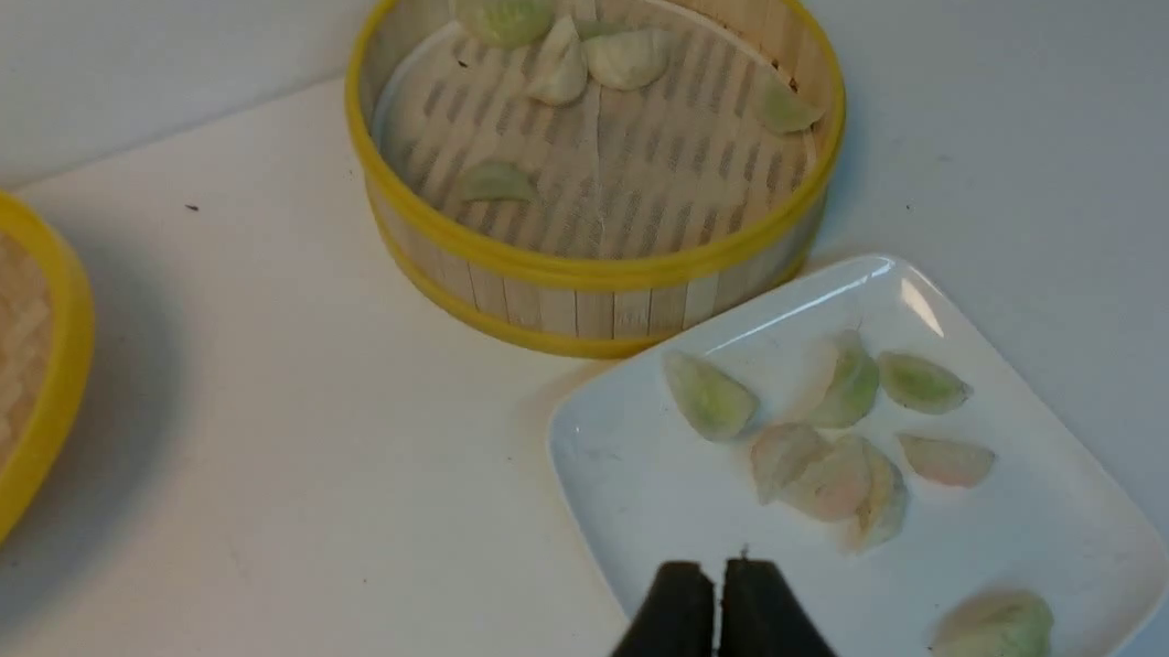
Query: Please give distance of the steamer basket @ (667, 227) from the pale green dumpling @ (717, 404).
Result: About 0.109 m.
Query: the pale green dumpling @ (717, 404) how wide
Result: About 0.029 m.
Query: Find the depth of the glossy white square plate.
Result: About 0.486 m.
